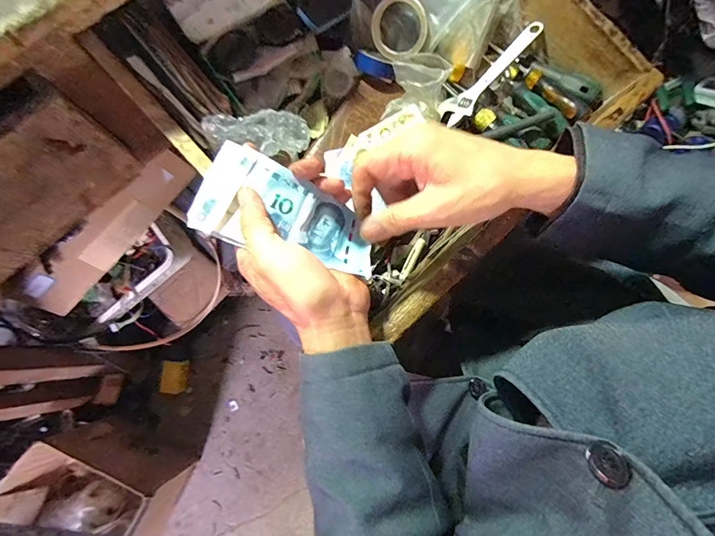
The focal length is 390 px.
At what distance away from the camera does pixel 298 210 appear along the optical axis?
30.4cm

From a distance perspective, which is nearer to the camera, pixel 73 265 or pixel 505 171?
pixel 505 171

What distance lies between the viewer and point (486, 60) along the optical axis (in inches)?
18.18

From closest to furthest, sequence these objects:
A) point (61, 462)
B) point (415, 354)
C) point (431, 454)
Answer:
1. point (431, 454)
2. point (415, 354)
3. point (61, 462)

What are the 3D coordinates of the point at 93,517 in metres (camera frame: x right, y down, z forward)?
(-0.563, 0.533, 0.824)

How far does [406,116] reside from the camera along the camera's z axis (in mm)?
419

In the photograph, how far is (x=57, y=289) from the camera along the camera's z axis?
656mm

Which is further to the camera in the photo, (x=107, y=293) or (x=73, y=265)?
(x=107, y=293)

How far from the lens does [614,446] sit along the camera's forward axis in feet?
0.619

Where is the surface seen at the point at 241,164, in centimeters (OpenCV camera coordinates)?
(-8.7, -7.7, 28.9)

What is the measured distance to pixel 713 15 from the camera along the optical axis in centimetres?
56.9

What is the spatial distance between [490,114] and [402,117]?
105mm

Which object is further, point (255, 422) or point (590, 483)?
point (255, 422)

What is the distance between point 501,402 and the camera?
0.273 meters

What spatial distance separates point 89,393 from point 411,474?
94.0cm

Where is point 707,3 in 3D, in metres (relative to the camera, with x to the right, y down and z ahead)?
(0.517, -0.390, 0.571)

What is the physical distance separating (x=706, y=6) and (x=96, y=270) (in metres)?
1.054

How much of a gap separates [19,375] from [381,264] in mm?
668

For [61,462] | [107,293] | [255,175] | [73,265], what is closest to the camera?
[255,175]

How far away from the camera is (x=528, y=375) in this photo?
0.237 m

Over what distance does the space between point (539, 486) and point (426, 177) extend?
20.9cm

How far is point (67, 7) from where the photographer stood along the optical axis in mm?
259

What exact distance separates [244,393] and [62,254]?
543 millimetres
